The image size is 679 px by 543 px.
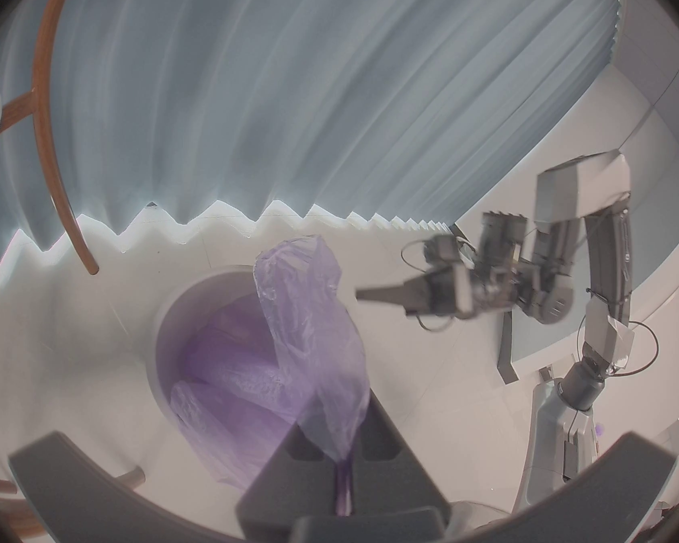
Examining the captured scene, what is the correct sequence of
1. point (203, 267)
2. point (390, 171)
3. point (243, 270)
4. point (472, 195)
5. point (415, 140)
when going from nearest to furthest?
1. point (243, 270)
2. point (203, 267)
3. point (415, 140)
4. point (390, 171)
5. point (472, 195)

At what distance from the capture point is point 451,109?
0.62 metres

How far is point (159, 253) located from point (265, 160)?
36.2cm

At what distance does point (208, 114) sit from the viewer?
11.39 inches

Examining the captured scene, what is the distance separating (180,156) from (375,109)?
0.49 m

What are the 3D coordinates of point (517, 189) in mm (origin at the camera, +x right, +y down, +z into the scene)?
(1658, -764, 1499)

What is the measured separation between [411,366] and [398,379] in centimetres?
8.9

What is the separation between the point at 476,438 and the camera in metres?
0.60

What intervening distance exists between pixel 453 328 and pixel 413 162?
0.82 metres

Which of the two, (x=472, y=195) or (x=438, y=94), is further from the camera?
(x=472, y=195)

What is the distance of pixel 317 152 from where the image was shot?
605 millimetres

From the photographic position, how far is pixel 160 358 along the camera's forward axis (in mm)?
177

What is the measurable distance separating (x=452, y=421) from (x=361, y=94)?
110.0 cm

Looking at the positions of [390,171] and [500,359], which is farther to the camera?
[500,359]

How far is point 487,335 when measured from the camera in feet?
3.77

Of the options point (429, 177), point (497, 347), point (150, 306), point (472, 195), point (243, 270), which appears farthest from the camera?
point (472, 195)

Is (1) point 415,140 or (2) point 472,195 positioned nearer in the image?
(1) point 415,140

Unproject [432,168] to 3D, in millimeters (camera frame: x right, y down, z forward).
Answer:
(471, -519, 934)

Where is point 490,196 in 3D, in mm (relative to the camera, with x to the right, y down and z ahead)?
(1476, -733, 1695)

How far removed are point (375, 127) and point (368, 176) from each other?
18.8 cm

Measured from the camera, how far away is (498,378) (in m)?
0.94

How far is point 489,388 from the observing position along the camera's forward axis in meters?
0.83

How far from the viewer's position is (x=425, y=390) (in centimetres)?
62.9
